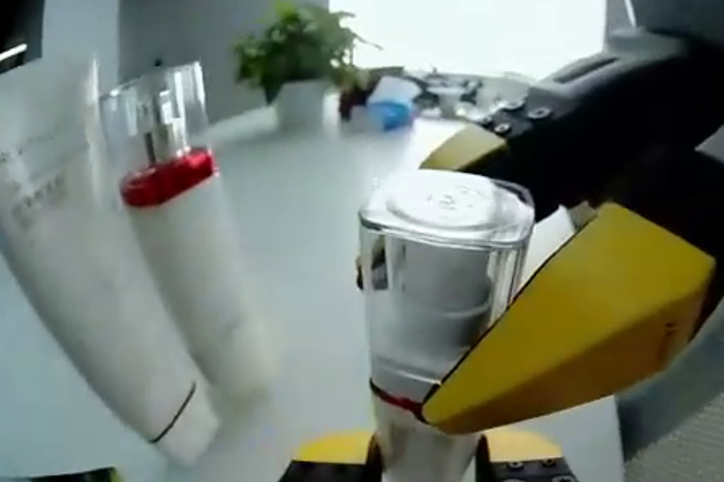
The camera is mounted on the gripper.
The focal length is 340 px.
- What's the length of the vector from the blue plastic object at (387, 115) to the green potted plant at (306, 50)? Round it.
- approx. 27 centimetres
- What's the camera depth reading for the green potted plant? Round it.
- approx. 65 centimetres
